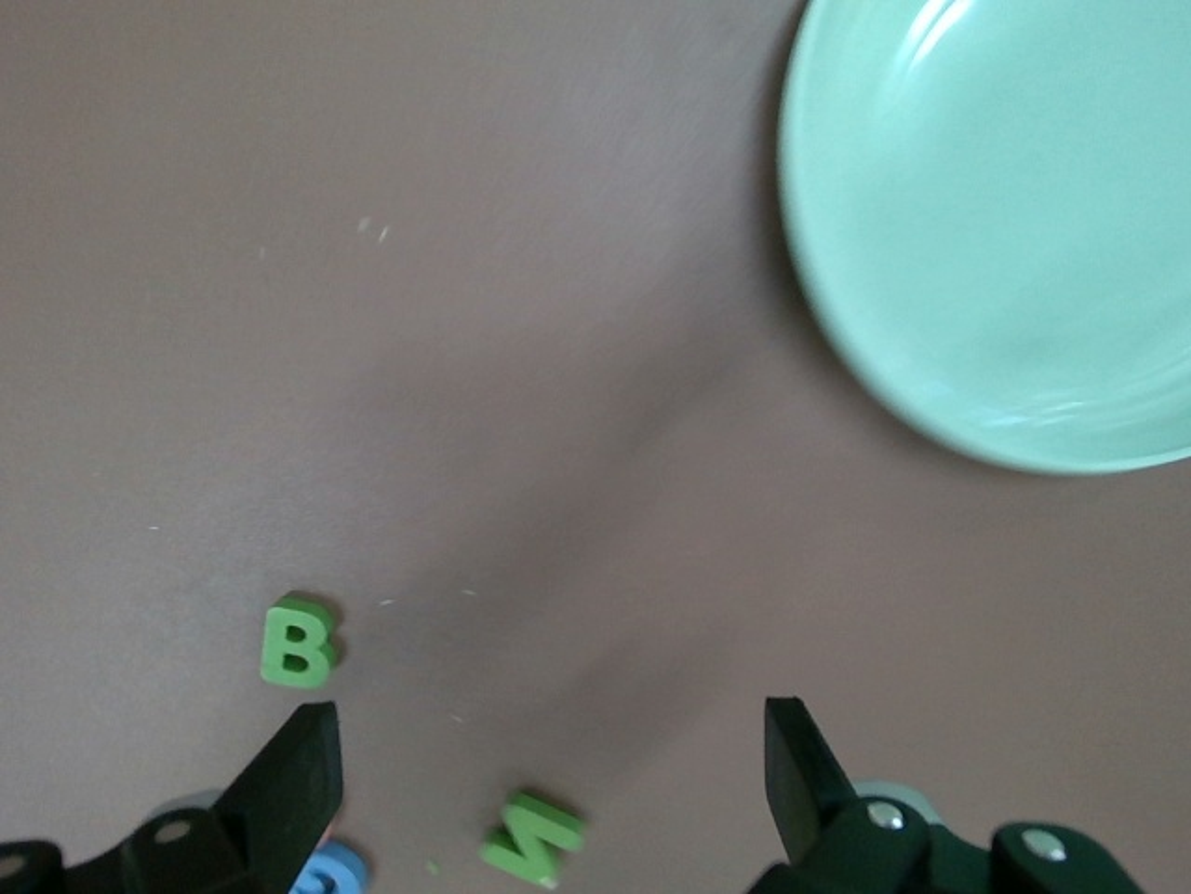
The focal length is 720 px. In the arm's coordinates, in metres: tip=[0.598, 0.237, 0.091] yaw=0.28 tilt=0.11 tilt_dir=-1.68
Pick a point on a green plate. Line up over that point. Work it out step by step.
Green plate: at (987, 153)
Going straight down, the gripper lands at: (578, 558)
Gap right in the image ≈ 0.129 m
Gap up in the image ≈ 0.135 m
Image right, in the arm's axes = (cos(yaw), sin(yaw)) = (cos(0.28), sin(0.28)) = (0.961, 0.276)
Image up, in the arm's axes = (-sin(yaw), cos(yaw)) = (-0.276, 0.961)
Move = gap right × image right + gap up × image up = 0.129 × (0.961, 0.276) + 0.135 × (-0.276, 0.961) = (0.087, 0.165) m
Goal = tip + move = (0.598, 0.237) + (0.087, 0.165) = (0.685, 0.402) m
Distance to move = √(0.087² + 0.165²) = 0.187 m
Already lined up (within 0.02 m)? 0.187 ≥ 0.02, so no
